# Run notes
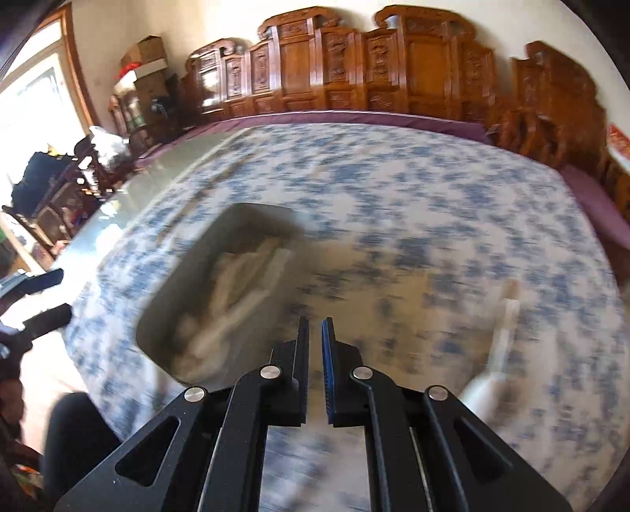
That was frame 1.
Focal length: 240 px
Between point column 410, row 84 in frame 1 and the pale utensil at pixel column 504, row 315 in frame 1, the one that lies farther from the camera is point column 410, row 84 in frame 1.
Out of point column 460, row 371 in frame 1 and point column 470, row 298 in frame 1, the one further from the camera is point column 470, row 298 in frame 1.
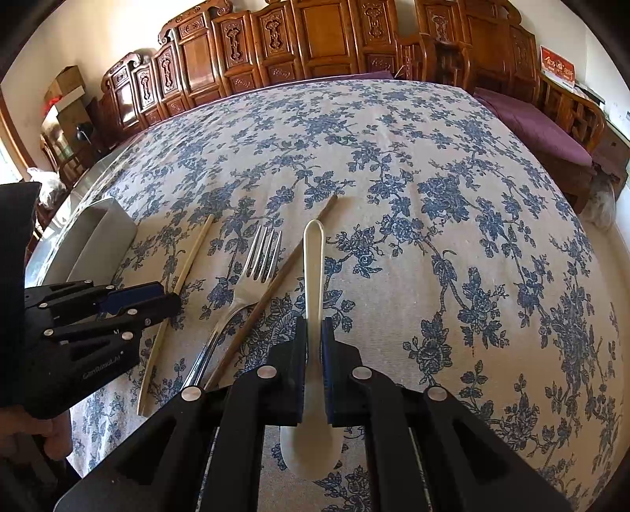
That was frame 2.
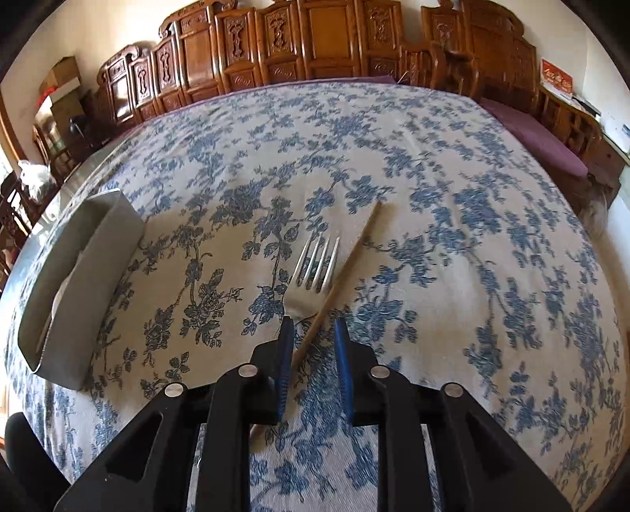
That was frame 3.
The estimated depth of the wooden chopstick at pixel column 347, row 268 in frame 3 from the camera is 16.6 cm.
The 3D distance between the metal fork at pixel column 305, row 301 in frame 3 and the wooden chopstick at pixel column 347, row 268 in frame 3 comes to 3.7 cm.
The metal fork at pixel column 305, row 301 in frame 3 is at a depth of 15.5 cm.
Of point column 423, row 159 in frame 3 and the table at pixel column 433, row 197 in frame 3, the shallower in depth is the table at pixel column 433, row 197 in frame 3.
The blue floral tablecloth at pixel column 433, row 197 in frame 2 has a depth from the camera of 19.2 cm.
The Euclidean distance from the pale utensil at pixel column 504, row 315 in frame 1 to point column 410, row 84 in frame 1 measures 119.1 cm.
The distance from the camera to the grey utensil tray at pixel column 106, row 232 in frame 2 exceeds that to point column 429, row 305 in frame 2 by 5.4 cm.
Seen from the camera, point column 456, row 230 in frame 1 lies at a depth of 28.2 cm.
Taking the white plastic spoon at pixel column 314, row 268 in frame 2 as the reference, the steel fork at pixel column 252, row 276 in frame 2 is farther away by 3.5 cm.
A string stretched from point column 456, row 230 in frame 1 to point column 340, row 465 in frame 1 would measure 30.0 cm.
